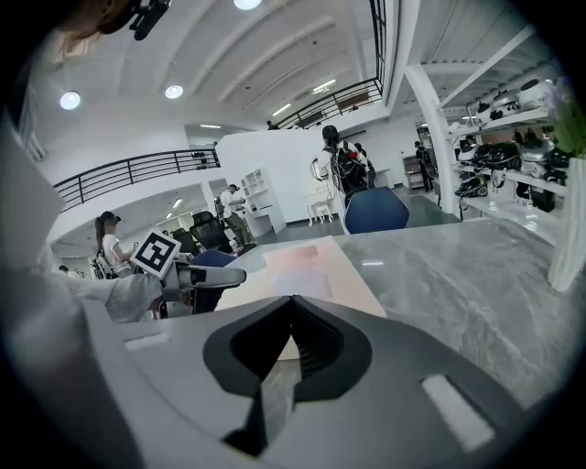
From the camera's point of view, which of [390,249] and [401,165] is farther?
[401,165]

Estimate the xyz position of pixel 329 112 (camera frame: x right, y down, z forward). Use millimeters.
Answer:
(1182, -3904, 3709)

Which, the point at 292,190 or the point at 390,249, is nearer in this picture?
the point at 390,249

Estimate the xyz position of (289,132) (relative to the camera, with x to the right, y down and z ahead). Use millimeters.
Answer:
(-97, -2513, 3146)

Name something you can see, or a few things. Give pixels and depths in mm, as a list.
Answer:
- envelope (310, 265): 388 mm

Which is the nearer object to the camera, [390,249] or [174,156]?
[390,249]

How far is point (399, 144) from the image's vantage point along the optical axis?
3.604 m

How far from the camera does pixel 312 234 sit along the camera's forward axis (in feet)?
9.167

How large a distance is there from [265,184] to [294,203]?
3.353ft

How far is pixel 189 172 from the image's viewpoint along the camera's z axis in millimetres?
3841

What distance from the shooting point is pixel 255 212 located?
4.088 meters

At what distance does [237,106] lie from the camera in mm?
5414

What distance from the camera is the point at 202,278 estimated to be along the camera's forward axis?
0.188 m

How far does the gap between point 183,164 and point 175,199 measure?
4.928ft

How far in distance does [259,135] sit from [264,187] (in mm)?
1554

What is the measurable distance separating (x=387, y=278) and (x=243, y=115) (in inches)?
336.54

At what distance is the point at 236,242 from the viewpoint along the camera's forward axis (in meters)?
1.873

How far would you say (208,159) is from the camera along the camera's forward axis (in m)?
4.692
